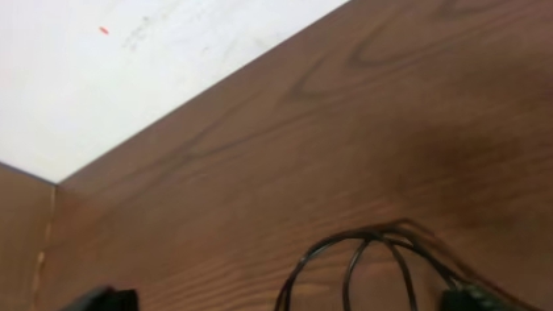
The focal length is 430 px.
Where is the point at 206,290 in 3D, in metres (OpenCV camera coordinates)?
(-0.082, 0.158, 0.500)

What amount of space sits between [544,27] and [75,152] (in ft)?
2.326

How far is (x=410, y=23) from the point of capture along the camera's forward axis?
1.613ft

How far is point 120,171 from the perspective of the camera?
71.1 centimetres

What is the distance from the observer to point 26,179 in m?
0.773

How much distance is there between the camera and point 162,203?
0.613 metres

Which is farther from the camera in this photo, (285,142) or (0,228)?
(0,228)

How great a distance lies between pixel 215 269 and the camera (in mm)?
505

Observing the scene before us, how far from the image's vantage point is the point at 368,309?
38.1 centimetres

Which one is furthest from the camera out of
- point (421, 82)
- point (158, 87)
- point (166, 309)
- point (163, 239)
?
point (158, 87)

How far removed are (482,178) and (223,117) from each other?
1.189ft

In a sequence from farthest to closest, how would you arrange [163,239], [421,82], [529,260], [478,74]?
[163,239] > [421,82] > [478,74] > [529,260]

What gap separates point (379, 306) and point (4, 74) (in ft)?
1.870

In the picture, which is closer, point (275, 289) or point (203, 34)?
point (275, 289)

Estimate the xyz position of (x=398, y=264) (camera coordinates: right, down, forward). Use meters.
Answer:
(0.110, 0.098, 0.382)

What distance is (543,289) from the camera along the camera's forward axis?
311mm

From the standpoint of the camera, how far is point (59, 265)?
697mm

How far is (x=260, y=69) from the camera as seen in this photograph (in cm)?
61.3

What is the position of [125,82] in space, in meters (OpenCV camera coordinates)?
(-0.221, -0.107, 0.636)

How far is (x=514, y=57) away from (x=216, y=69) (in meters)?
0.395

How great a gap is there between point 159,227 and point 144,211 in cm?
5.1

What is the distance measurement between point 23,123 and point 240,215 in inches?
15.90
